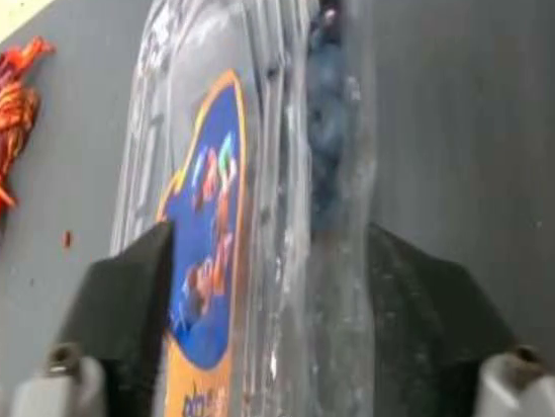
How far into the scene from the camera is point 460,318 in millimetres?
95

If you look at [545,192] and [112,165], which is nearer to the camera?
[545,192]

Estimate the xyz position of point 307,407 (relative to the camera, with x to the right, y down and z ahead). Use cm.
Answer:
(0.9, 4.7, 15.3)

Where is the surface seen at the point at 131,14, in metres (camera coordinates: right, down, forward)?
(-0.096, -0.095, 0.316)

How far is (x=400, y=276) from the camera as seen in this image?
109mm

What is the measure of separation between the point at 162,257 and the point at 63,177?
21.4 centimetres

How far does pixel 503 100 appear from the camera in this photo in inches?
6.11

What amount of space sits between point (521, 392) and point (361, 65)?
0.125 m

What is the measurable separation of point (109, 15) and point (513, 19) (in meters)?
0.264

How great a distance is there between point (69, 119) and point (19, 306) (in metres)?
0.099

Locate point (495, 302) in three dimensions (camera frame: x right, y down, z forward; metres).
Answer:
(0.058, 0.019, 0.136)

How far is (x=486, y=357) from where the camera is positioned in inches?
3.45

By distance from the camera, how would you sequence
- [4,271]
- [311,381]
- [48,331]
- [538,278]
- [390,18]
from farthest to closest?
[4,271]
[48,331]
[390,18]
[311,381]
[538,278]

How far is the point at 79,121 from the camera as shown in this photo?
0.308 m

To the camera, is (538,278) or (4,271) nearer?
(538,278)

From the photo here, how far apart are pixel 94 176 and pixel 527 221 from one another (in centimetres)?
22.0

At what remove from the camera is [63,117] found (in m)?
0.323

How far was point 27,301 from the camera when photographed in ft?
0.886

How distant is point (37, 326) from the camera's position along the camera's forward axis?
10.09 inches

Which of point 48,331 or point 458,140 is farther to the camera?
point 48,331

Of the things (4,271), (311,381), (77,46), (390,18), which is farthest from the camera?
(77,46)

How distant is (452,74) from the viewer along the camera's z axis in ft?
0.552

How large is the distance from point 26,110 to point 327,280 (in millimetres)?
279
